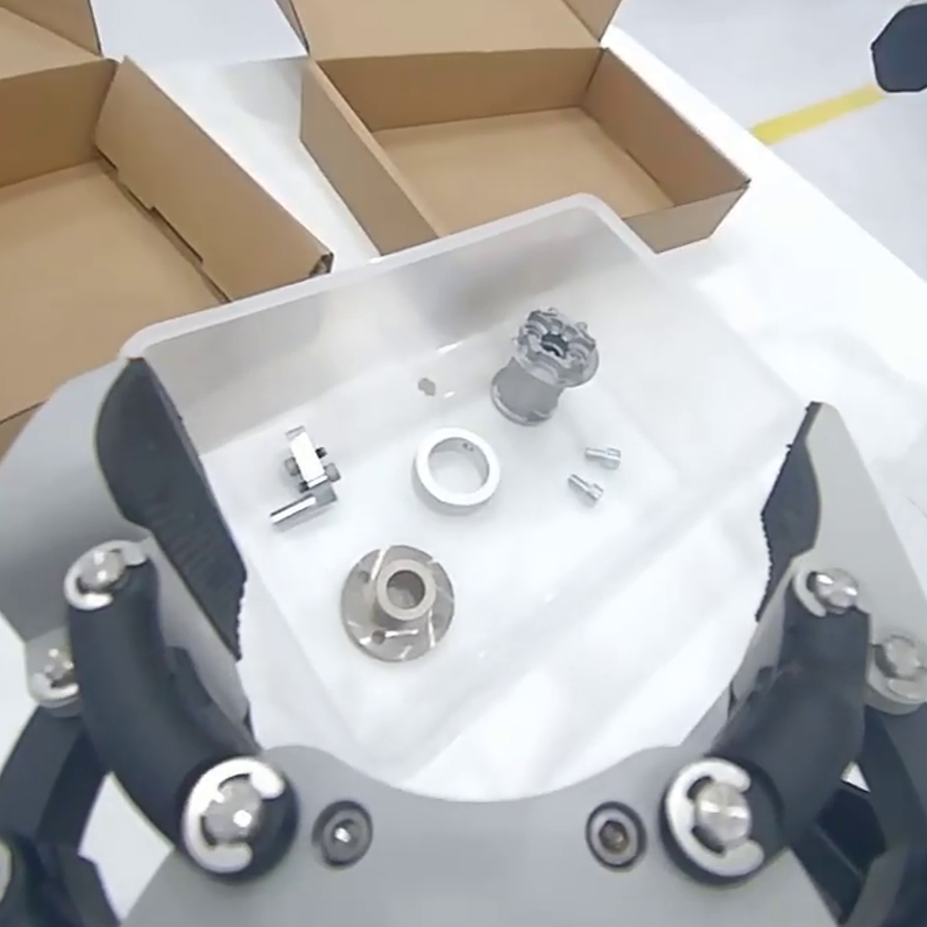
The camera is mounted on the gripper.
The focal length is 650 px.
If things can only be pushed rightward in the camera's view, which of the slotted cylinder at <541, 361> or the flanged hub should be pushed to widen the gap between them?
the slotted cylinder

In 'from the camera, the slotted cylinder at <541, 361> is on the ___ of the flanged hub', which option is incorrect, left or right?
left

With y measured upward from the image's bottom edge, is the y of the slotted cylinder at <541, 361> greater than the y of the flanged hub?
yes

